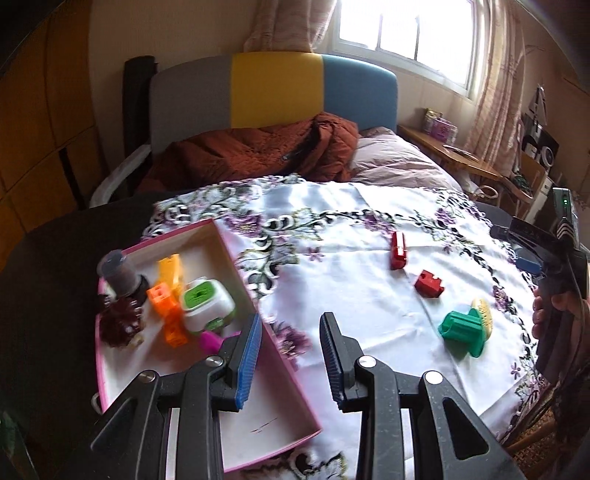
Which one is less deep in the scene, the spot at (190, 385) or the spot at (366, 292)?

The spot at (190, 385)

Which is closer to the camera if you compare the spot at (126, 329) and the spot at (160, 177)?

The spot at (126, 329)

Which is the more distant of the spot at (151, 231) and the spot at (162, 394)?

The spot at (151, 231)

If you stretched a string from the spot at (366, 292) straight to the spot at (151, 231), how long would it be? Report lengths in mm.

Approx. 361 millimeters

